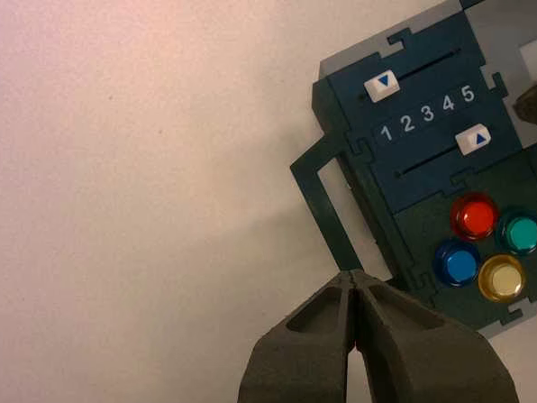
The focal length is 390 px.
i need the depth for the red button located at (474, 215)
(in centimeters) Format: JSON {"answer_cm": 25.3}
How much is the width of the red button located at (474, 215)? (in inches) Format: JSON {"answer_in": 1.2}
